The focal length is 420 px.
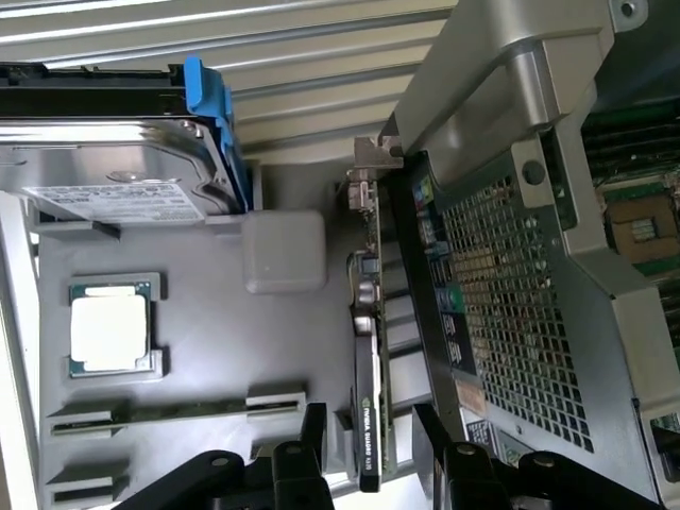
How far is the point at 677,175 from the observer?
30.9 centimetres

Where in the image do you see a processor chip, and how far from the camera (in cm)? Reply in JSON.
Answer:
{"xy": [109, 330], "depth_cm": 24.8}

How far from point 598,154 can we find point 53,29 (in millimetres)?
393

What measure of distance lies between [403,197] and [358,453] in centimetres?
16.4

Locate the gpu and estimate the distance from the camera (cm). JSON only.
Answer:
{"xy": [369, 362], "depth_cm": 20.3}

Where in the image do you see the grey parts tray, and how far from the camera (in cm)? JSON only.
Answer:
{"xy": [214, 276], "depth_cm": 27.1}

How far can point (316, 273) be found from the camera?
138 mm

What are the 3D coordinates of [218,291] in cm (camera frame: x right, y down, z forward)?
(-7.8, 2.1, 27.1)

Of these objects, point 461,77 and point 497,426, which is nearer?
point 461,77

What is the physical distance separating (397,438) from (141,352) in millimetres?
175

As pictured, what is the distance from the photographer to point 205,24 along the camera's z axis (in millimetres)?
296

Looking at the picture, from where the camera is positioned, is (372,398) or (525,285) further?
(372,398)

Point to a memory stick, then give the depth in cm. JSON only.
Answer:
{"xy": [160, 408], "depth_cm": 25.8}

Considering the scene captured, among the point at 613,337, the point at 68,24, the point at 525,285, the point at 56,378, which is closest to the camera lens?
the point at 613,337

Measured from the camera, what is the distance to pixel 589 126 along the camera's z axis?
305 millimetres

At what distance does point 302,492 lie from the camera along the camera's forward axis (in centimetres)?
8.1

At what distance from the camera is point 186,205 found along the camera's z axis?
0.709ft

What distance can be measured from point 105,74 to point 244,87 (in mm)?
177

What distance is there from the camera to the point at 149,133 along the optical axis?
135 mm

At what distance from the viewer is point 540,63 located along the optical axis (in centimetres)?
14.0

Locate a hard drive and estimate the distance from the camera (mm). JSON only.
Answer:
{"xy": [118, 159], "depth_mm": 149}

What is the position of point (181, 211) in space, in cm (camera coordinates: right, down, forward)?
(-8.7, -2.6, 22.9)
